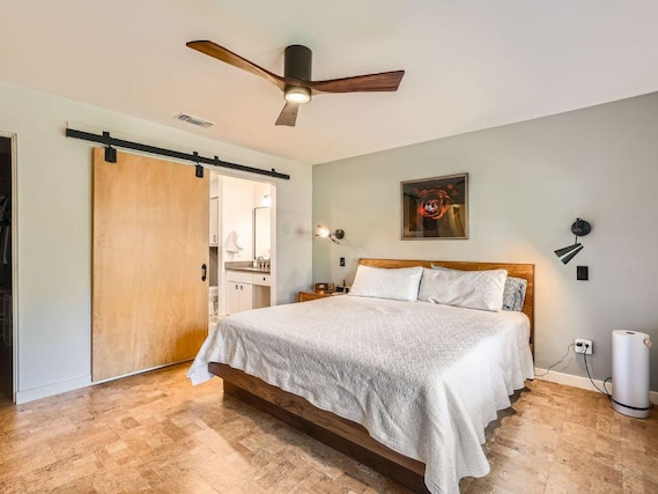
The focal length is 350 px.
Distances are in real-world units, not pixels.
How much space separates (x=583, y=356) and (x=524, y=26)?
263cm

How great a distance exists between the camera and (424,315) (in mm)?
2795

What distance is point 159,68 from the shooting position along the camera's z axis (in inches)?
93.2

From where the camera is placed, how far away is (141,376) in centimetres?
329

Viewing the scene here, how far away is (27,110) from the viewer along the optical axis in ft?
8.98

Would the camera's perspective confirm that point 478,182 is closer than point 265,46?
No

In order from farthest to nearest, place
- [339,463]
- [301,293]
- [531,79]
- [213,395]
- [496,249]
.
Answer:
[301,293]
[496,249]
[213,395]
[531,79]
[339,463]

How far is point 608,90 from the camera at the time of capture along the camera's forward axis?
2596 mm

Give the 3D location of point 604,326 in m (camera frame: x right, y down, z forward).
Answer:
(2.29, 0.66, 2.82)

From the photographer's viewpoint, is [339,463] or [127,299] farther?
[127,299]

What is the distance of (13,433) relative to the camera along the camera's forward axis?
2311mm

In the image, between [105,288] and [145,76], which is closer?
[145,76]

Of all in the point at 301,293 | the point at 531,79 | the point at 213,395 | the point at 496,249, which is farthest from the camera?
the point at 301,293

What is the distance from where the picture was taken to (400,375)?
169 cm

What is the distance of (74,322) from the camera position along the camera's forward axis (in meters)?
2.99

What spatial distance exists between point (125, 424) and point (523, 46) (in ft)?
11.6

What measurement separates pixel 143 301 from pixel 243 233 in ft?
9.62

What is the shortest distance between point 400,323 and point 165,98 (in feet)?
8.43

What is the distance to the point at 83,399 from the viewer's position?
2.81m

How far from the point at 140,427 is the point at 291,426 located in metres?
1.02

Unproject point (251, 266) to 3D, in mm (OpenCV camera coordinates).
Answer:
(-1356, 346, 6135)

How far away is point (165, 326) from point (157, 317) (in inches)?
5.2

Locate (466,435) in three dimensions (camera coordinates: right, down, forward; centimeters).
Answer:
(62, 85, 155)
